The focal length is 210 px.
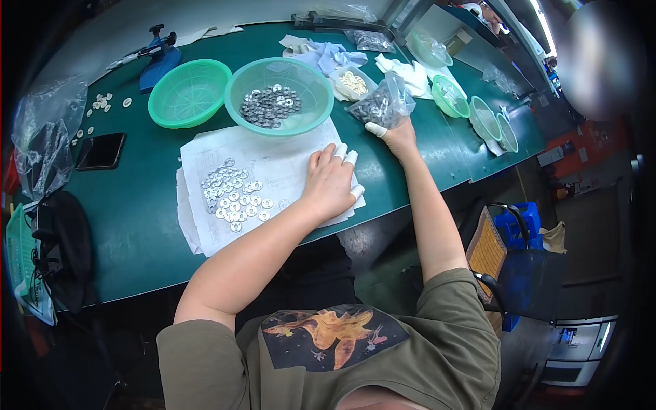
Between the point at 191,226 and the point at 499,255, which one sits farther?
the point at 499,255

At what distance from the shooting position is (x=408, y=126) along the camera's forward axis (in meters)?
0.379

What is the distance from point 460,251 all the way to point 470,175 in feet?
1.011

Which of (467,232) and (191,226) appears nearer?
(191,226)

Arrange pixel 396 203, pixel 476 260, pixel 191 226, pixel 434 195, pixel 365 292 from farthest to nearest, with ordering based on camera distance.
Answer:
pixel 365 292 > pixel 476 260 > pixel 396 203 > pixel 434 195 > pixel 191 226

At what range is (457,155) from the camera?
1.630ft

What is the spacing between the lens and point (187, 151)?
0.984 ft

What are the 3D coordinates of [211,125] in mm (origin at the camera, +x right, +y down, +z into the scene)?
(-204, -152, 322)

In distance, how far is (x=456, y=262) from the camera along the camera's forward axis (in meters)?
0.310

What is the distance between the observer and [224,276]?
23.4cm

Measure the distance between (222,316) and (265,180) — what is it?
22.0cm

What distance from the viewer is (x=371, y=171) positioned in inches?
15.94

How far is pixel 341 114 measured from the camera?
417 mm

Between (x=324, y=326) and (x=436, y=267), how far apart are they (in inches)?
8.33

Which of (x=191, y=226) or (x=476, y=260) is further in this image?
(x=476, y=260)

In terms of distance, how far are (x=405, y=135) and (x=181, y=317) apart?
18.90 inches

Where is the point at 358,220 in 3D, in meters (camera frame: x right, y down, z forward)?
(0.062, 0.019, 0.371)

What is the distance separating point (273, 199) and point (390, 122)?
0.895ft

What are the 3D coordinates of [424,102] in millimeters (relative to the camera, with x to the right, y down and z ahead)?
(292, -311, 503)

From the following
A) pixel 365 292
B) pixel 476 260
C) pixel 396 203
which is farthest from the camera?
pixel 365 292

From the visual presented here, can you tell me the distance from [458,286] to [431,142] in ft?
1.208

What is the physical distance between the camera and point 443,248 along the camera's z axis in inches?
12.65

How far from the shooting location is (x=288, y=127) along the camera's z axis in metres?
0.364
